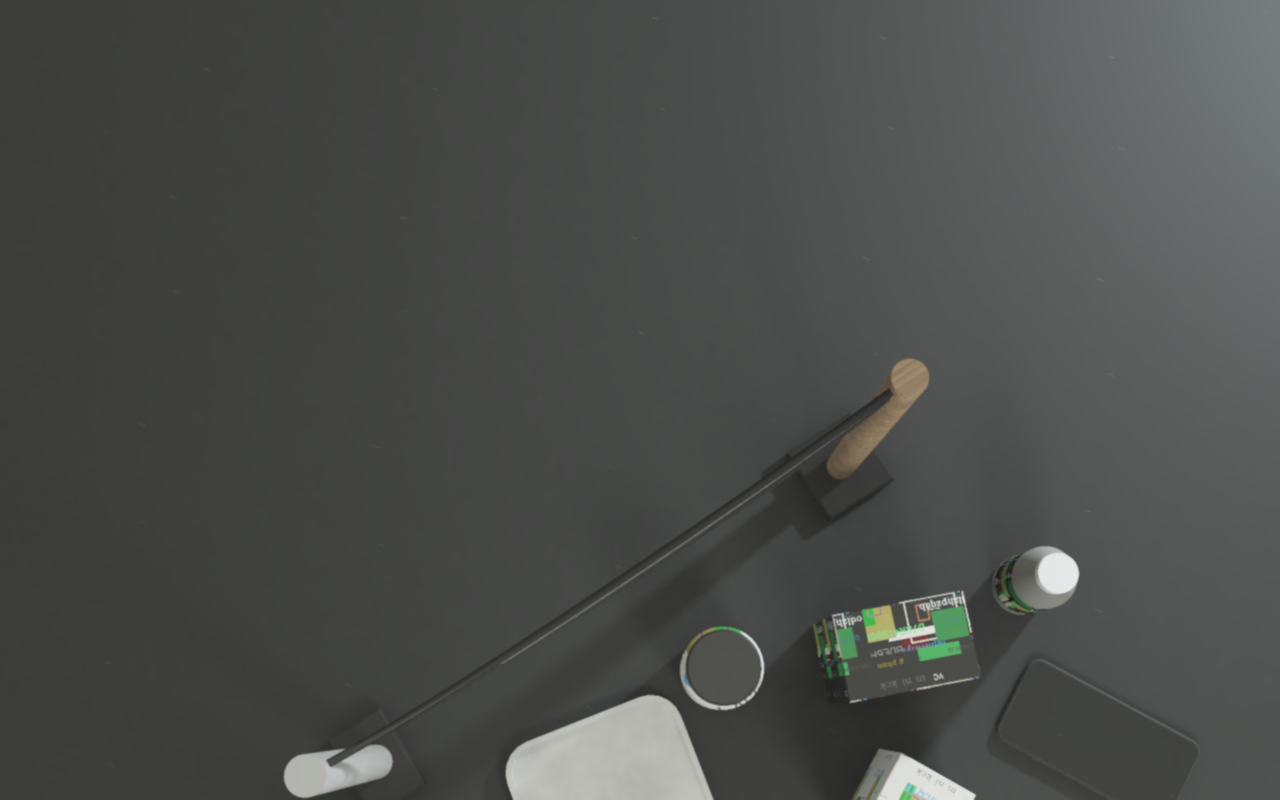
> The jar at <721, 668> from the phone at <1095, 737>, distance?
About 0.33 meters
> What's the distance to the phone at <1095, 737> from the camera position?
About 1.48 meters
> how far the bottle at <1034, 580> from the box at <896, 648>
About 0.13 meters
